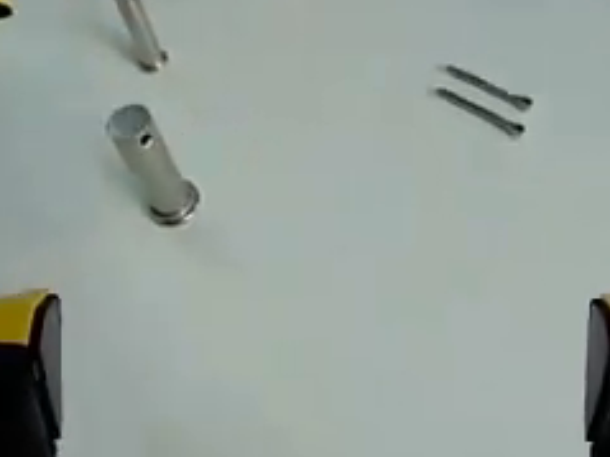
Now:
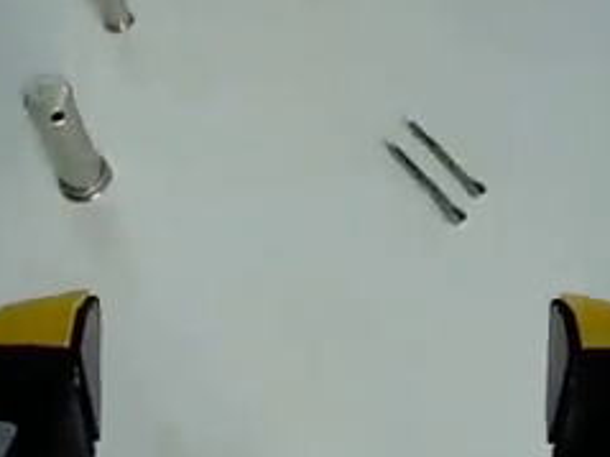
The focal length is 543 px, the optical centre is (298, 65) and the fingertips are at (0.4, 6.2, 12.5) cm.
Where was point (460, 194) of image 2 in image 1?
[512, 111]
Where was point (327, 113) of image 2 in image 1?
[372, 81]
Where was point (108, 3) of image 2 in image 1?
[140, 46]
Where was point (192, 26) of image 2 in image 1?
[223, 46]
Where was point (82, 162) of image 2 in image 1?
[169, 187]
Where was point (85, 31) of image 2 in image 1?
[124, 78]
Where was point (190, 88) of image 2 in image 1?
[241, 97]
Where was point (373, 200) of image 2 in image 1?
[441, 142]
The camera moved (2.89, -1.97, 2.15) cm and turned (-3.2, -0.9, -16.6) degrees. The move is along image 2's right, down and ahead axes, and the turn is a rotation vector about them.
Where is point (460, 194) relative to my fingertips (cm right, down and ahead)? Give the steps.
Match in image 1: (512, 111)
Lens distortion: significant, but it mostly cancels in the depth
Without the rotation = (512, 111) rotated by (3.2, 0.9, 16.6) degrees = (503, 142)
Parallax in y = 142 - 194 = -52 px
Pixels from centre = 142 - 65 = 77 px
Depth = (focal length * move down - pixels from centre * move ahead) / parallax = (543 * (-1.97) - 77 * 2.15) / (-52) = (-1069.71 - 165.55) / (-52) = -1235.26 / (-52) = 23.8 cm
Right of the camera: about 7.5 cm
Down from the camera: about 5.9 cm
Offset = (right, down, depth) - fingertips = (7.5, 5.9, 23.8) - (0.4, 6.2, 12.5) = (7.1, -0.3, 11.3) cm
If I closed now, would that point be between the fingertips? no
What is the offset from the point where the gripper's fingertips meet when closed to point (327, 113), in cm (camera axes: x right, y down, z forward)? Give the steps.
Match in image 1: (372, 81)
Lens distortion: small
Without the rotation = (372, 81) rotated by (3.2, 0.9, 16.6) degrees = (377, 73)
Parallax in x = 377 - 327 = 50 px
Pixels from centre = 377 - 298 = 79 px
Depth = (focal length * move right - pixels from centre * move ahead) / parallax = (543 * 2.89 - 79 * 2.15) / 50 = (1569.27 - 169.85) / 50 = 1399.42 / 50 = 28.0 cm
Right of the camera = (x - centre x) * depth / focal length = (327 - 298) * 28.0 / 543 = 1.5 cm
Down from the camera = (y - centre y) * depth / focal length = (113 - 65) * 28.0 / 543 = 2.5 cm
Offset = (right, down, depth) - fingertips = (1.5, 2.5, 28.0) - (0.4, 6.2, 12.5) = (1.1, -3.7, 15.5) cm
If I closed now, would that point be between the fingertips? no
